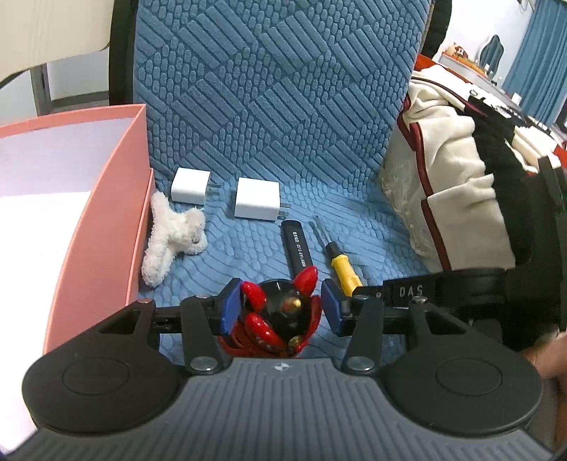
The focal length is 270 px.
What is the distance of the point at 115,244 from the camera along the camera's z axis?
0.166 m

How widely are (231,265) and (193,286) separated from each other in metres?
0.047

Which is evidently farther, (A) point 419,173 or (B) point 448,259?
(A) point 419,173

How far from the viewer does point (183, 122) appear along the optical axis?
282 mm

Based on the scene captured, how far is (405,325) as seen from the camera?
91 mm

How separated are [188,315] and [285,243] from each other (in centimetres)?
21.9

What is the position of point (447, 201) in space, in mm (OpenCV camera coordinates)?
(192, -25, 273)

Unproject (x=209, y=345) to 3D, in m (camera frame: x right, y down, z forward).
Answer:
(-0.022, 0.035, 0.069)

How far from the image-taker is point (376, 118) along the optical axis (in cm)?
34.0

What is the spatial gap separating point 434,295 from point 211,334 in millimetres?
117

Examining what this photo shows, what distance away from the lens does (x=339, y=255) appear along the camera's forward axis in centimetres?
28.7

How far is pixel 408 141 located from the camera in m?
0.351

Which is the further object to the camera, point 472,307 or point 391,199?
point 391,199

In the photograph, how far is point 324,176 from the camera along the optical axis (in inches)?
15.29

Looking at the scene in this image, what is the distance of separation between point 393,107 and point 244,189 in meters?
0.237

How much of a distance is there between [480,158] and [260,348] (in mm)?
327

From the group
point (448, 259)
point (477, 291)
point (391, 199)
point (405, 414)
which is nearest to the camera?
point (405, 414)

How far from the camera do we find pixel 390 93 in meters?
0.315

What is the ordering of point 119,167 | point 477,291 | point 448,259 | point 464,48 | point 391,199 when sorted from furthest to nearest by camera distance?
point 464,48, point 391,199, point 448,259, point 119,167, point 477,291

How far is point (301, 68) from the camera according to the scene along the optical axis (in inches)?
10.99

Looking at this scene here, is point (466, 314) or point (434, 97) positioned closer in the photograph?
point (466, 314)

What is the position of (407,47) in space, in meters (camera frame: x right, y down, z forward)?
(0.164, -0.235, 0.272)

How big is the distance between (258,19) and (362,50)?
0.444 ft
